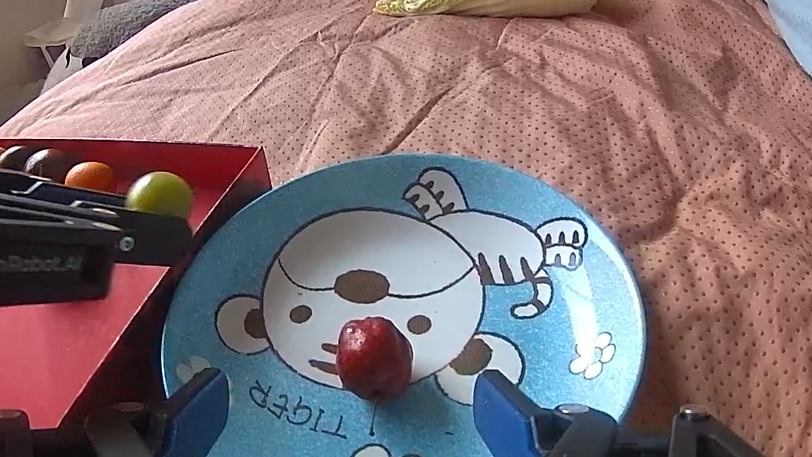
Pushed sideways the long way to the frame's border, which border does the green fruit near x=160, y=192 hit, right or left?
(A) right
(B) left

(A)

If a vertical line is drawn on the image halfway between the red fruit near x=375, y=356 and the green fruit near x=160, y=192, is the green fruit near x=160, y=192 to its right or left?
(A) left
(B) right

(A)

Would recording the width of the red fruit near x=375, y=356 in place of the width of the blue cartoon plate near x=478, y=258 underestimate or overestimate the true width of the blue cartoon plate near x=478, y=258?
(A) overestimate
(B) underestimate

(B)

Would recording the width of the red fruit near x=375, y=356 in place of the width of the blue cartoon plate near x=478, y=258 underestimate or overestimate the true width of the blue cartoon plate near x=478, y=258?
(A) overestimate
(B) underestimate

(B)

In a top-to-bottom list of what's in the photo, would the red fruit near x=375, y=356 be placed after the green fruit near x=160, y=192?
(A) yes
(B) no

(A)

